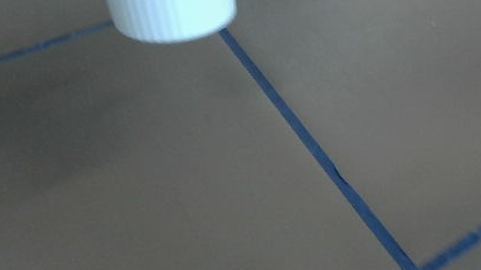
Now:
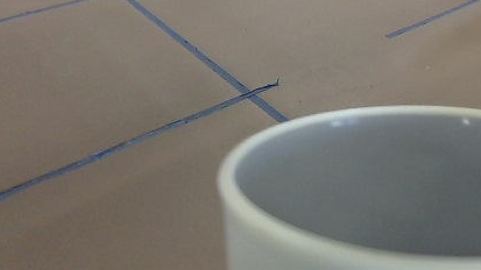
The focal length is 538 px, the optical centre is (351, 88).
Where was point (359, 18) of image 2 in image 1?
out of view
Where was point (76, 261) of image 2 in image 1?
[1, 139]
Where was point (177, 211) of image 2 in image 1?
[97, 104]
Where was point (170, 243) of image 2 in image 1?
[84, 132]
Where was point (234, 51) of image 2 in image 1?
out of view
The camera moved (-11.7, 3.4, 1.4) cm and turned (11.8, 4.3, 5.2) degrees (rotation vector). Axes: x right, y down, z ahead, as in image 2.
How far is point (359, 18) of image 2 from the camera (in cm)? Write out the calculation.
Match in image 1: out of view, so can't triangulate
Estimated depth ≈ 76.2 cm
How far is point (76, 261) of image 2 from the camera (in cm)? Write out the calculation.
Match in image 1: (1, 139)
Lens distortion: small
Without the rotation = (1, 139) rotated by (-11.8, -4.3, -5.2) degrees = (-67, 299)
Disparity in x = -67 - 76 = -143 px
Pixels from centre = -67 - 351 = -418 px
Depth = (focal length × move right - pixels from centre × move ahead) / disparity = (538 × (-11.7) - (-418) × 1.4) / (-143) = (-6294.6 - (-585.2)) / (-143) = -5709.4 / (-143) = 39.9 cm
